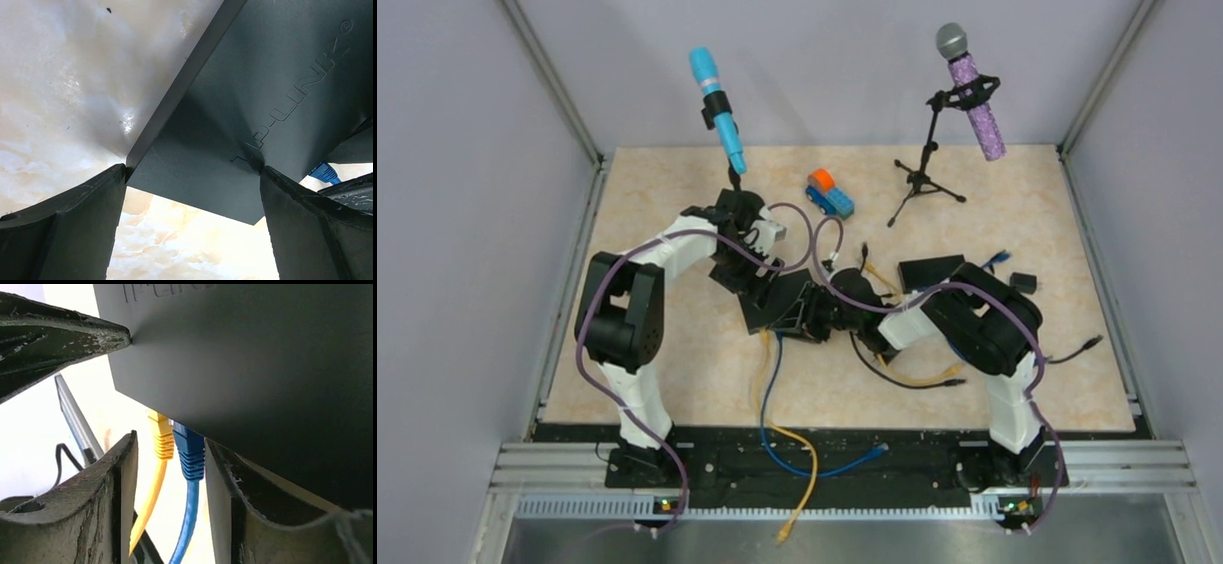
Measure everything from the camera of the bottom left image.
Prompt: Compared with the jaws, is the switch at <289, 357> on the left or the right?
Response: right

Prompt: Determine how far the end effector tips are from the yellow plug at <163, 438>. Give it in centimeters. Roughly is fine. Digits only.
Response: 2

